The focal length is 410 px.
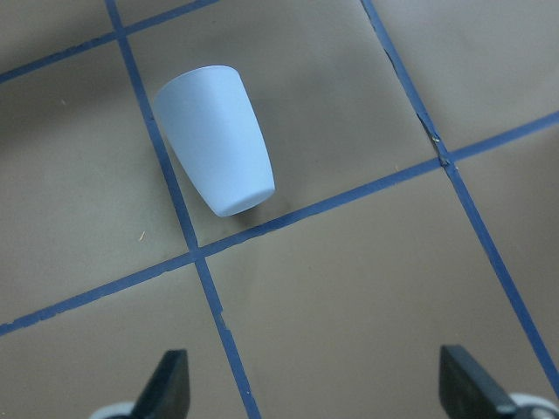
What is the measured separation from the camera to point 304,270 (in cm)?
35.3

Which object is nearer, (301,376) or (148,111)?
(301,376)

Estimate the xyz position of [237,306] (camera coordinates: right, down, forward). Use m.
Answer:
(-0.037, 0.083, 0.349)

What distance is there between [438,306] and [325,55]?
0.25 metres

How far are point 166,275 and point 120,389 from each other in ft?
0.33

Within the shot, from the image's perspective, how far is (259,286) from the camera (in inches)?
13.84

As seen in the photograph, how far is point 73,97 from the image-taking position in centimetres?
39.4

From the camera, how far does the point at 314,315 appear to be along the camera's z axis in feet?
1.13

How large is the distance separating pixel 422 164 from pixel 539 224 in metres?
0.11

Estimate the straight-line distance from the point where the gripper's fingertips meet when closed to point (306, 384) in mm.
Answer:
194

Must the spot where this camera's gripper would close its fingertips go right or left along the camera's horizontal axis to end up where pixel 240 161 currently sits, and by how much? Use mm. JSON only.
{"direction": "left", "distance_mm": 43}

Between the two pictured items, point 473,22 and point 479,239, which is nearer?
point 479,239

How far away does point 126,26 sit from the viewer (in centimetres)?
40.7

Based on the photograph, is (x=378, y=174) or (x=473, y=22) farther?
(x=473, y=22)

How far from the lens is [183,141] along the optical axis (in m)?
0.32

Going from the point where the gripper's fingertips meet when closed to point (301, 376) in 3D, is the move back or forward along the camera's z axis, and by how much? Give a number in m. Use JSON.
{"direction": "forward", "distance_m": 0.176}

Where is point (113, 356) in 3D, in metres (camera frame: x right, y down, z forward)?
(-0.143, 0.124, 0.346)

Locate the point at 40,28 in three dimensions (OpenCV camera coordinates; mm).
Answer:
(-245, -186, 411)

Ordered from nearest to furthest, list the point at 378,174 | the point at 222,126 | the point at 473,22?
the point at 222,126 → the point at 378,174 → the point at 473,22

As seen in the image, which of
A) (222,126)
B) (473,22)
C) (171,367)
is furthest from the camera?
(473,22)

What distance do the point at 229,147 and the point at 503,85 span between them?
10.40 inches

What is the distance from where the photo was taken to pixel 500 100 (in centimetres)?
37.4

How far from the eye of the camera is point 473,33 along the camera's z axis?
38.8cm

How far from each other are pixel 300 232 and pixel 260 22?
0.21 m

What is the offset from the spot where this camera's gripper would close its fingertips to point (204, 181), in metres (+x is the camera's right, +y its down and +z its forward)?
(-0.071, -0.081, 0.155)

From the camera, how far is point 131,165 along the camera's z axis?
14.91 inches

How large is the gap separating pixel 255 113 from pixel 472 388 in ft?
1.02
